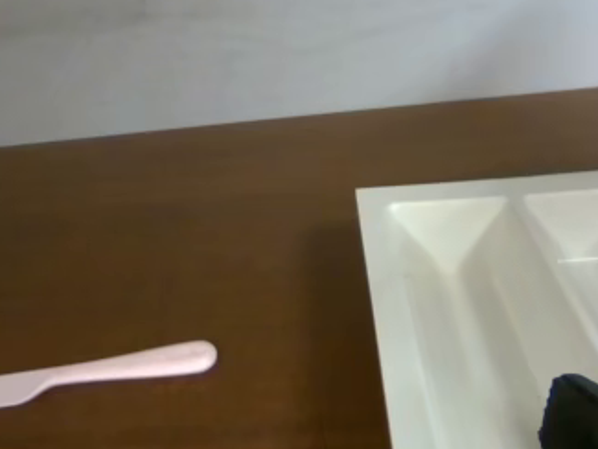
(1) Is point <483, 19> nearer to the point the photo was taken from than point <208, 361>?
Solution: No
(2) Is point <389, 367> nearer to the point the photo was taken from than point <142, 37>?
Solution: Yes
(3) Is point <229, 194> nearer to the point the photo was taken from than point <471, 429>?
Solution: No
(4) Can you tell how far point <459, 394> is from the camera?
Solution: About 0.302 metres from the camera.
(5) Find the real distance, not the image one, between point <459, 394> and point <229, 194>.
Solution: They're about 0.253 metres apart.
